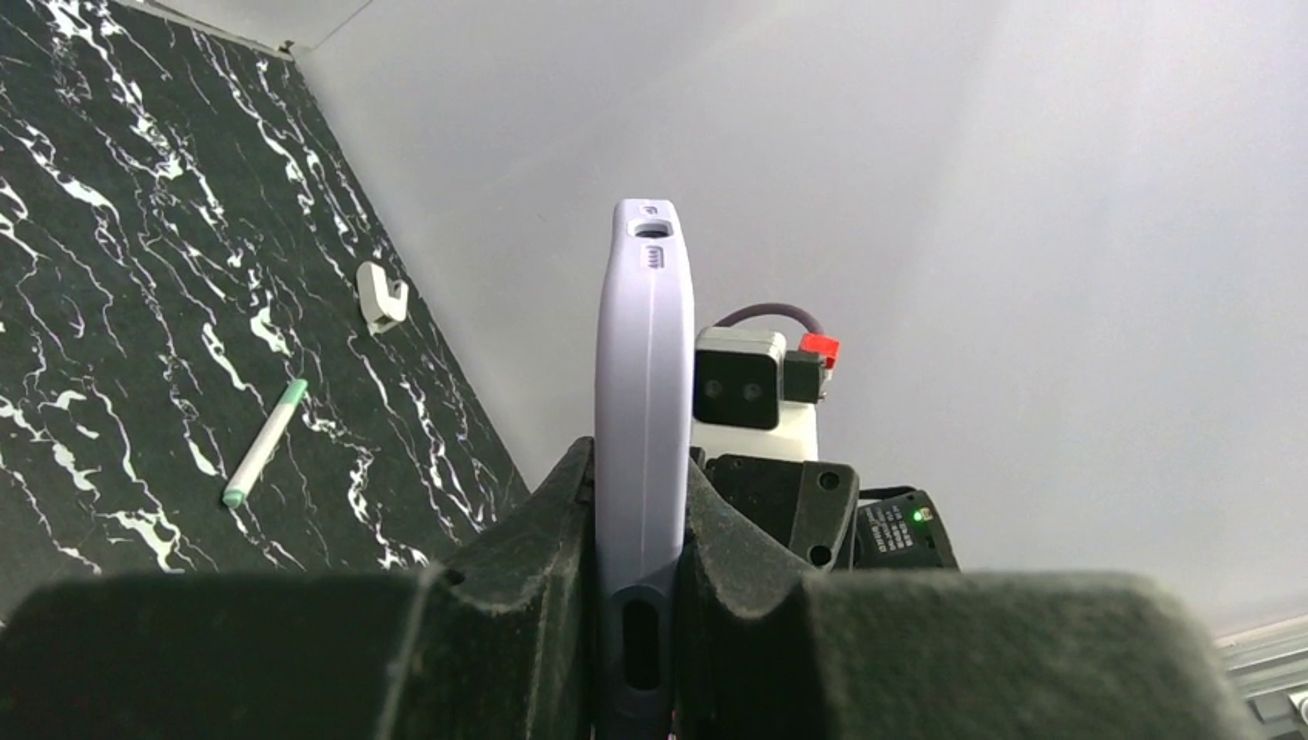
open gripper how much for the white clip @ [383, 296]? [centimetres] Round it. 5
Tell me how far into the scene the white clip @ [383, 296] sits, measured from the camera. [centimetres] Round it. 63
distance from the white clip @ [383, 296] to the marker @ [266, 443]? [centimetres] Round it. 21
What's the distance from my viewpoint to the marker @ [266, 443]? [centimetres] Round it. 46
